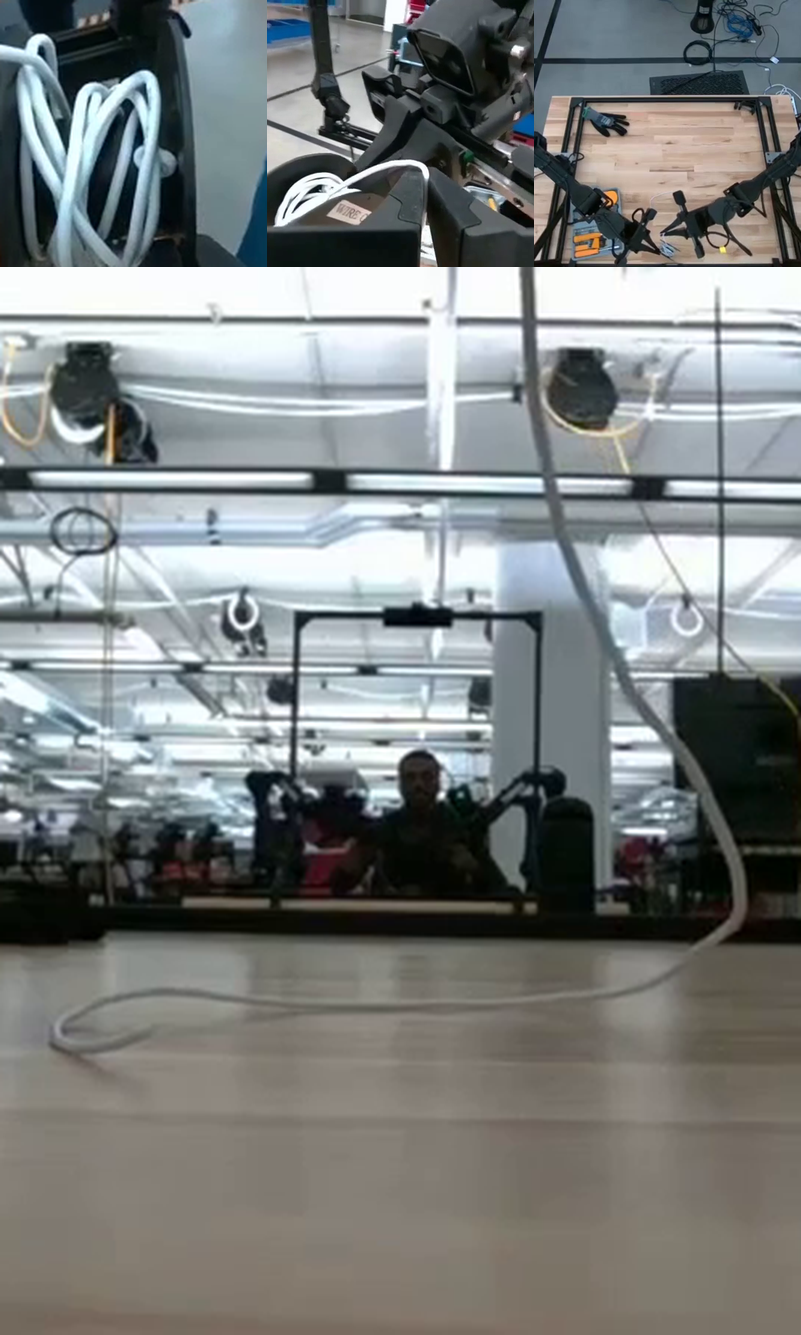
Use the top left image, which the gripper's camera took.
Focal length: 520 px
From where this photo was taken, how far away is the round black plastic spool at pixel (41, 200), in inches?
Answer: 4.5 in
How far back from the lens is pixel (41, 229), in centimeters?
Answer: 11.4 cm
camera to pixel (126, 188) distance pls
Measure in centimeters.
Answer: 11.2 cm
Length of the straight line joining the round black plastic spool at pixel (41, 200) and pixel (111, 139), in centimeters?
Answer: 2.0 cm
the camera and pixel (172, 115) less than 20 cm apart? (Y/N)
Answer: Y
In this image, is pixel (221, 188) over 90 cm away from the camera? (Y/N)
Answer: Y
